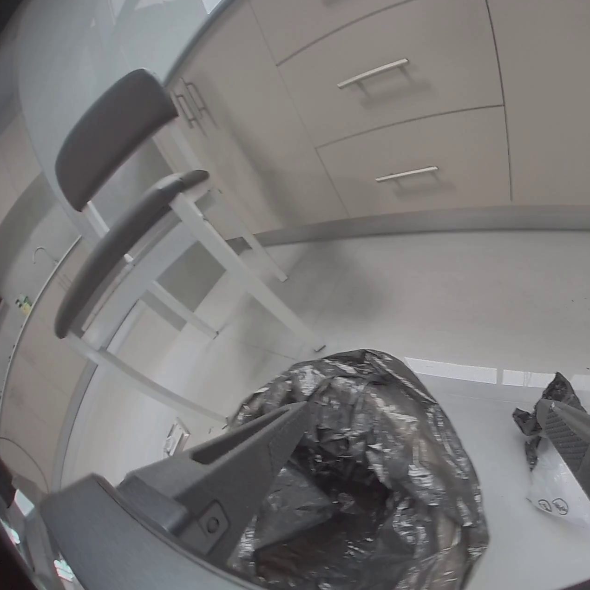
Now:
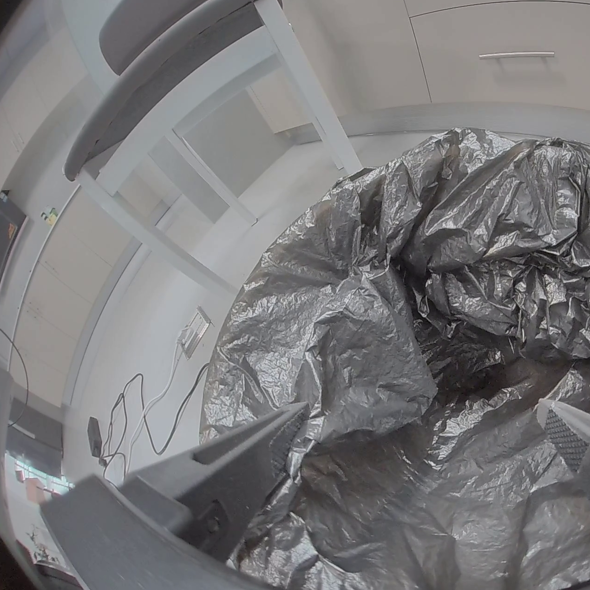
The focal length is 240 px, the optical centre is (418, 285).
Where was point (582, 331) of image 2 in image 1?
[386, 477]
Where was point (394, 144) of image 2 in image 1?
[330, 251]
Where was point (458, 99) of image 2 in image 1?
[370, 214]
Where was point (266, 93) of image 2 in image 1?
[213, 208]
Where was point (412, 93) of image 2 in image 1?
[332, 211]
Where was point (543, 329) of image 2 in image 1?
[371, 476]
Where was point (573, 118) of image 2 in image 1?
[472, 212]
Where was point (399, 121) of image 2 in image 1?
[329, 230]
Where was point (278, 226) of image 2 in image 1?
[235, 343]
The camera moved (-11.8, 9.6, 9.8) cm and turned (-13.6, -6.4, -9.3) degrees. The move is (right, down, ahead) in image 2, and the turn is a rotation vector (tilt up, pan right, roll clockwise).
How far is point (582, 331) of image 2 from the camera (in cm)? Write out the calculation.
Same point in image 1: (386, 477)
Lens distortion: too large to triangulate
Estimated depth ≈ 11.3 cm
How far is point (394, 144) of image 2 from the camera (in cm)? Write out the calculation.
Same point in image 1: (330, 251)
Lens distortion: too large to triangulate
Estimated depth ≈ 68.8 cm
